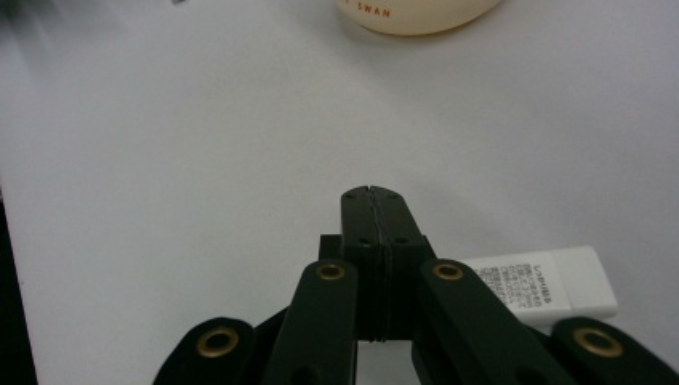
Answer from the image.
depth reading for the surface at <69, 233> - 16.6 cm
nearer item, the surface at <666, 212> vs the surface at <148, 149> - The surface at <666, 212>
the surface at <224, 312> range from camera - 13.3 cm
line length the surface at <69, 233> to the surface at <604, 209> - 22.9 cm
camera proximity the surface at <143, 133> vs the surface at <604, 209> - The surface at <604, 209>
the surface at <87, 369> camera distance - 13.3 cm
